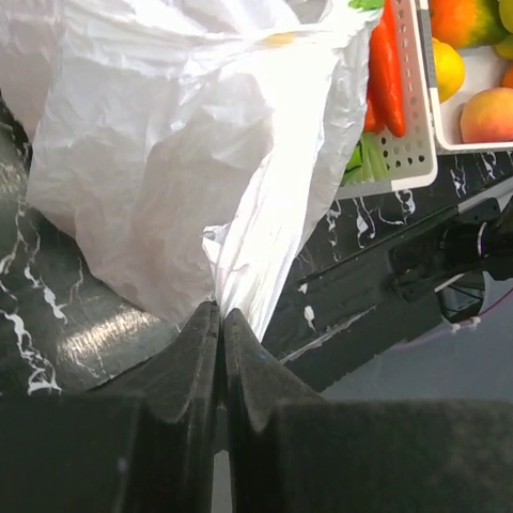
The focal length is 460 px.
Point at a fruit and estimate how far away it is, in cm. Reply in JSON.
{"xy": [497, 112], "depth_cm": 54.3}
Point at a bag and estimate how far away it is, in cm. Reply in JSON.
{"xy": [186, 104], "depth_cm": 18.1}
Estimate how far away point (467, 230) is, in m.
0.542
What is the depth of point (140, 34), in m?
0.199
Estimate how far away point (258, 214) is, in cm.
14.8
